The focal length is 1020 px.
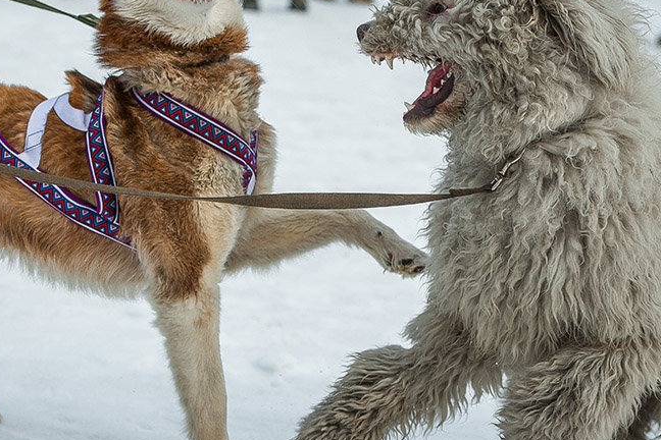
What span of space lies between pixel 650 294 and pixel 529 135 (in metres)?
0.49

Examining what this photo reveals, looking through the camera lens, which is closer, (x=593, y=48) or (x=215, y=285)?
(x=593, y=48)

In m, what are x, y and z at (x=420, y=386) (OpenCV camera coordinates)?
(0.25, 0.46, 2.84)

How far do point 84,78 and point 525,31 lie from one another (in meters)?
1.38

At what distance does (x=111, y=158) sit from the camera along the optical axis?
2887 mm

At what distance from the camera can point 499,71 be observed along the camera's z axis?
253 centimetres

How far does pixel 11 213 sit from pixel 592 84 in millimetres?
1640

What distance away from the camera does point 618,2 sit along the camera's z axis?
2.58 m

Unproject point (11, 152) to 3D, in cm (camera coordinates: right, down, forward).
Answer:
(-91, -19, 287)

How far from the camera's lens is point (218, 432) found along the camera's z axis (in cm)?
283

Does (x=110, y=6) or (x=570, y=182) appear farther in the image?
(x=110, y=6)

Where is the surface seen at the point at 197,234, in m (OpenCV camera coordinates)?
(-0.37, 0.04, 2.84)

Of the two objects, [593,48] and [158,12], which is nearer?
[593,48]

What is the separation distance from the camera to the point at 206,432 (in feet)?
9.26

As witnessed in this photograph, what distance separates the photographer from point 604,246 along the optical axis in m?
2.55

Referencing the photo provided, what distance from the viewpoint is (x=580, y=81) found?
2.52m

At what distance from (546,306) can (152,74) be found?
1.27 meters

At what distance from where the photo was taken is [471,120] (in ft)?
8.60

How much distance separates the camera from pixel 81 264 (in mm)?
2998

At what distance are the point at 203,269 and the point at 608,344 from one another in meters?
1.10

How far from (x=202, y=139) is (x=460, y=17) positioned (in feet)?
2.62
